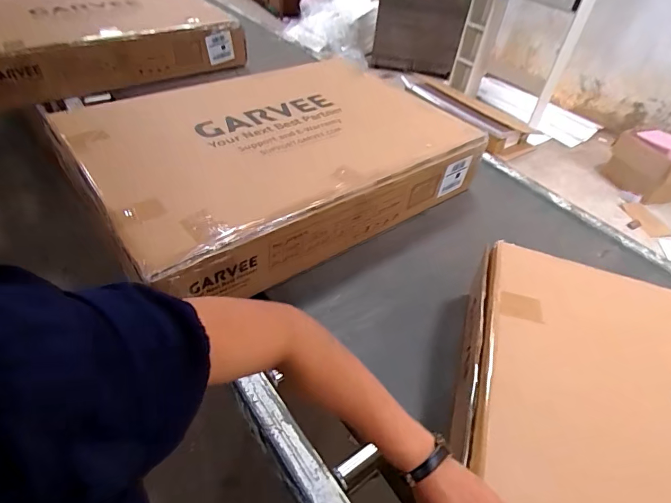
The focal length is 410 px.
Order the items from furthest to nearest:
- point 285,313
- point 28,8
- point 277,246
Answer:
point 28,8, point 277,246, point 285,313

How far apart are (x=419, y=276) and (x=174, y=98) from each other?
0.693 metres

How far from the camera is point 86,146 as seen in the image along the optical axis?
87.0 cm

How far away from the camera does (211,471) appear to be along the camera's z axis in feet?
4.505

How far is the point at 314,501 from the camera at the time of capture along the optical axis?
0.587 m

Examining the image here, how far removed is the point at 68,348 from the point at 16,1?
152.3 centimetres

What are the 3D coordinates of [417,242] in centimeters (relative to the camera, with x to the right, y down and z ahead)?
(20.4, -2.3, 101.8)

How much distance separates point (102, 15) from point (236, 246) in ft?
3.794

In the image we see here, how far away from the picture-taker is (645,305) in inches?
26.83

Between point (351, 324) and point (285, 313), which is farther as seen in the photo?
point (351, 324)

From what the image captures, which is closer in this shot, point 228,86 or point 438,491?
point 438,491

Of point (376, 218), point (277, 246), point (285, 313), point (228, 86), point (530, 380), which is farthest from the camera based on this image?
point (228, 86)

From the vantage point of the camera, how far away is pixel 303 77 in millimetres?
1087

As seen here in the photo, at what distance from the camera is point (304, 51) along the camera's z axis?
5.737 ft

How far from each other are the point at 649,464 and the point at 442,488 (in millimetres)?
294

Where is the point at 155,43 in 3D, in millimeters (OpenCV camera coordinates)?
(-562, -650, 1285)

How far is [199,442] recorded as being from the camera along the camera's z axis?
144.7 centimetres

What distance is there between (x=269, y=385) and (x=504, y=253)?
48.1cm

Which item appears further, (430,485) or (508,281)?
(508,281)

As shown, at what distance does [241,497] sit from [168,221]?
1.042 m

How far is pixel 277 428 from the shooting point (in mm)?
654

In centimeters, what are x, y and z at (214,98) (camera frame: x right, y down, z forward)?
(-28.7, -36.3, 97.7)

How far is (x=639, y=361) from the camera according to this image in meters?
0.595
